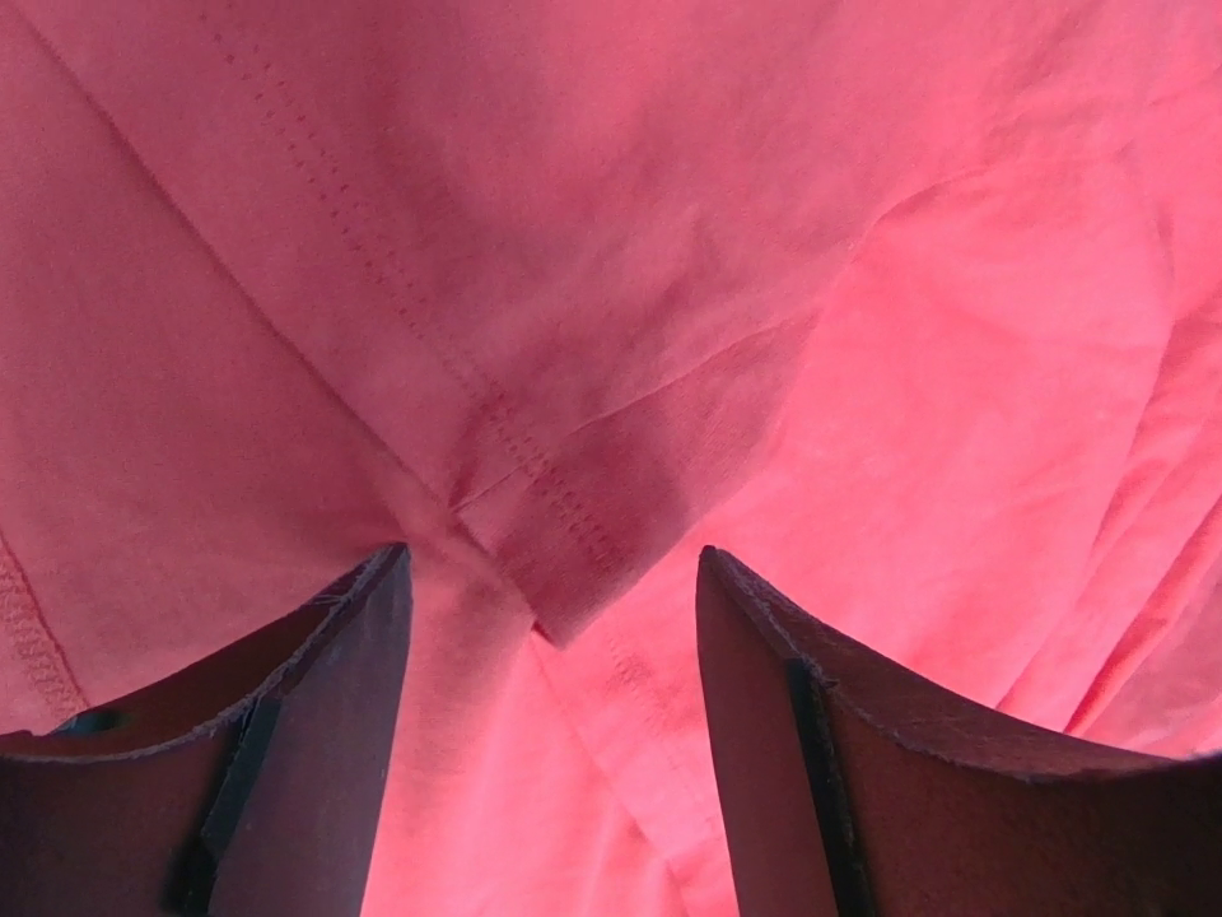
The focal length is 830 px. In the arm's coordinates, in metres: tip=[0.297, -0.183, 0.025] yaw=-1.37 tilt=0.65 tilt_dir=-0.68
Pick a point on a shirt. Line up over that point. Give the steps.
Shirt: pixel (782, 287)
Going straight down, the gripper lands at: (529, 548)
Error right in the picture ~ 0.050 m
Error up in the picture ~ 0.045 m
Picture right, in the arm's axes = (cos(yaw), sin(yaw)) = (cos(-1.37), sin(-1.37)) = (0.199, -0.980)
Picture up, in the arm's axes = (-sin(yaw), cos(yaw)) = (0.980, 0.199)
Move = error right * picture right + error up * picture up = 0.050 * (0.199, -0.980) + 0.045 * (0.980, 0.199) = (0.054, -0.040) m
New position = tip + move = (0.297, -0.183) + (0.054, -0.040) = (0.351, -0.223) m
Distance to move = sqrt(0.054**2 + (-0.040)**2) = 0.067 m
Already lined up (within 0.02 m)? 0.067 >= 0.02, so no
